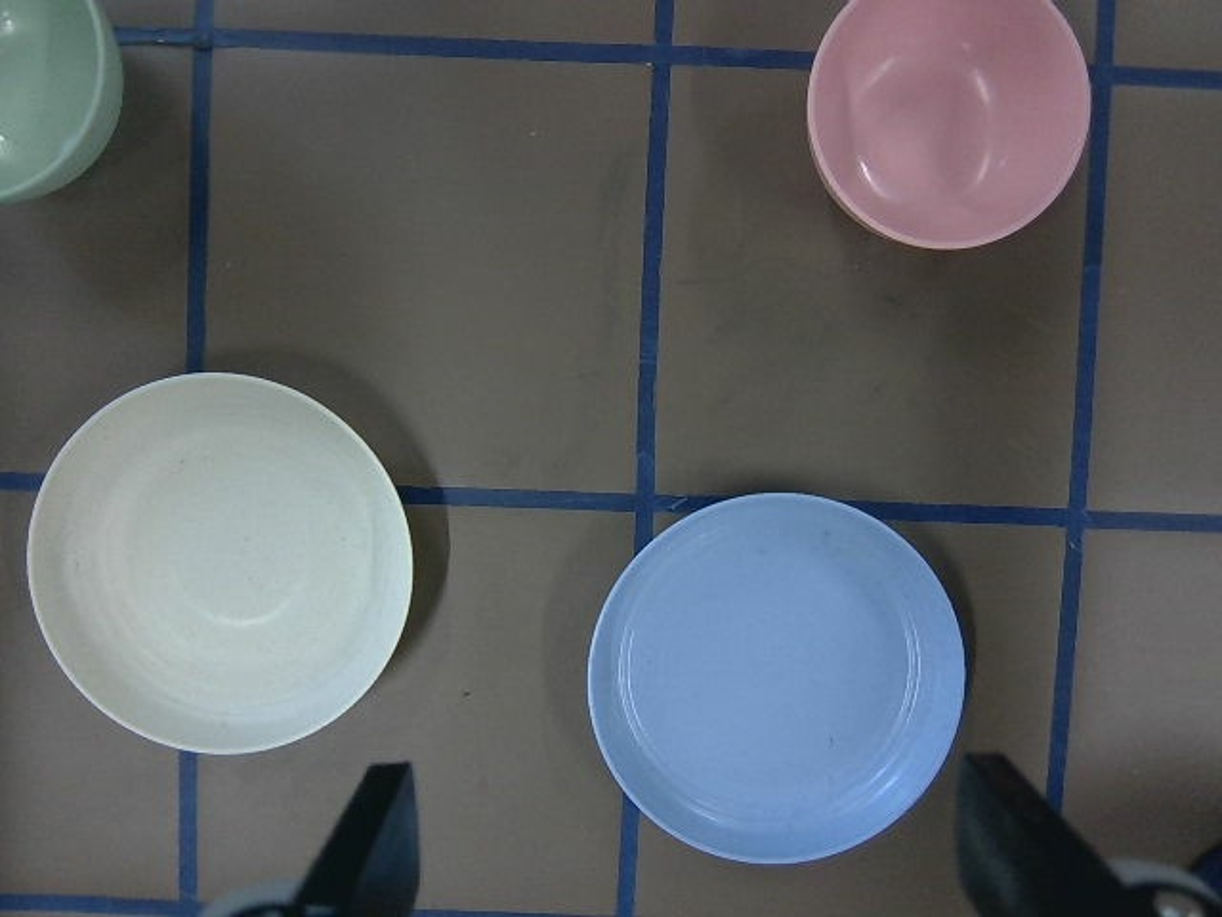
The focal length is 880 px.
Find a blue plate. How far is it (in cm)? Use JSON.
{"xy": [778, 648], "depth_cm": 49.2}
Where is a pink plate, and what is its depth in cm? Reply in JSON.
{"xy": [948, 106], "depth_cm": 47.3}
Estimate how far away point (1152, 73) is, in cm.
48.2
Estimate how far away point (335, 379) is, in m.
0.48
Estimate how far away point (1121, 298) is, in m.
0.49
